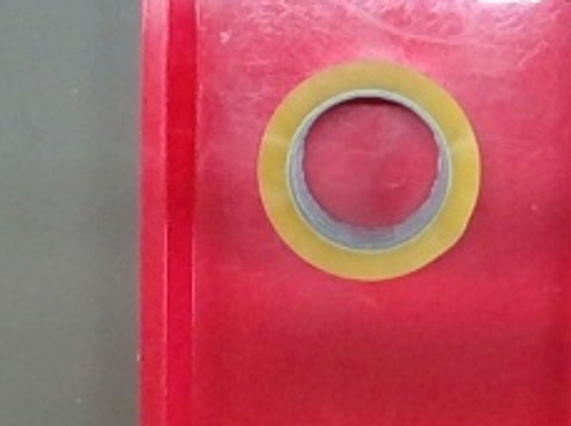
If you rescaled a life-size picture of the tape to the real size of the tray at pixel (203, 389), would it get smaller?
No

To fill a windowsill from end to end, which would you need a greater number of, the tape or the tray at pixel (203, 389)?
The tape

